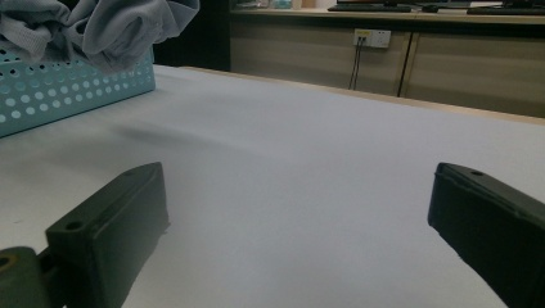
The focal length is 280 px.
Q: Find the distance between the basket near (71, 90) and the camera. Measure in meters.
A: 0.380
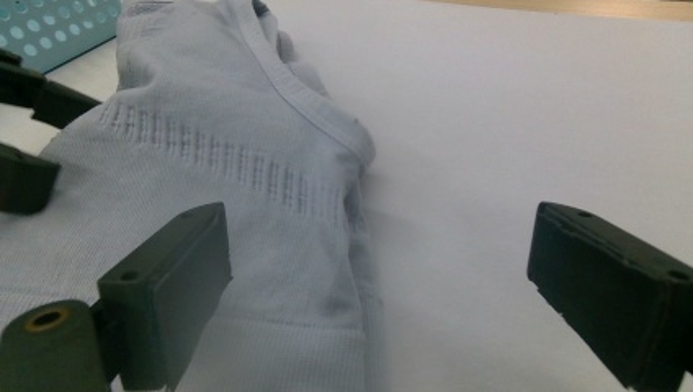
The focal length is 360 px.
Q: Find the distance between the cloth near (245, 203) and the camera. Measure in meters.
A: 0.157
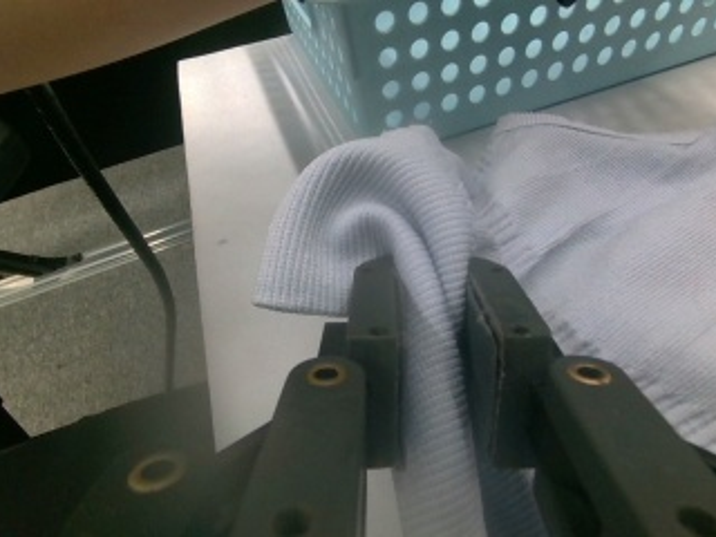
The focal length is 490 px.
Q: Find the distance between the ribbed bottom hem near (403, 224) and the camera. Measure in meters.
A: 0.115
